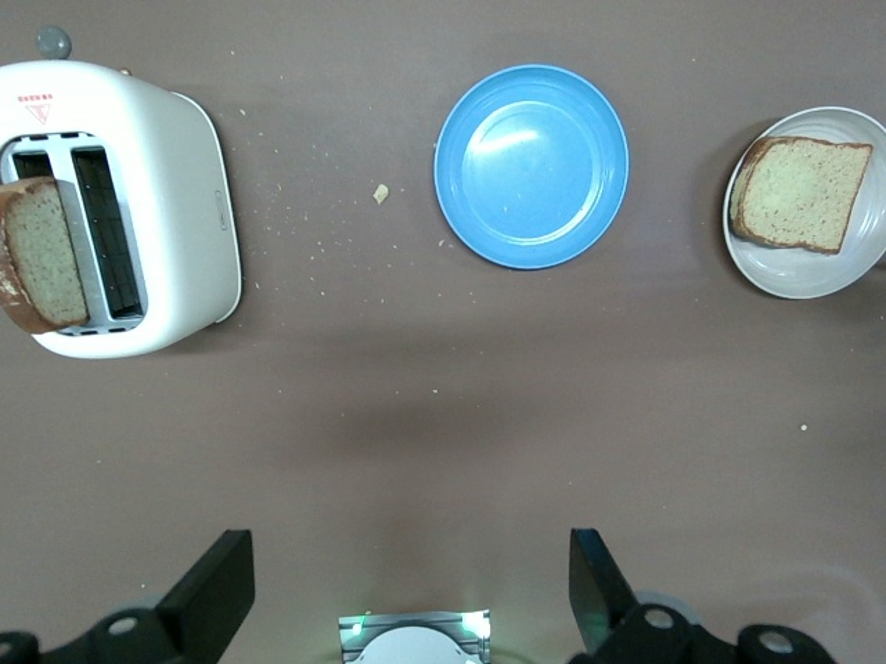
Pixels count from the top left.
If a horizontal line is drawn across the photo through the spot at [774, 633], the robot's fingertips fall above it.
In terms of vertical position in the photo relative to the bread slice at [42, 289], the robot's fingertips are further down.
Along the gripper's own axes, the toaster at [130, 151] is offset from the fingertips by 0.22 m to the left, 0.18 m up and 0.24 m forward.
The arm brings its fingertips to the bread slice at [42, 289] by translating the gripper 0.27 m to the left, 0.08 m up and 0.21 m forward.
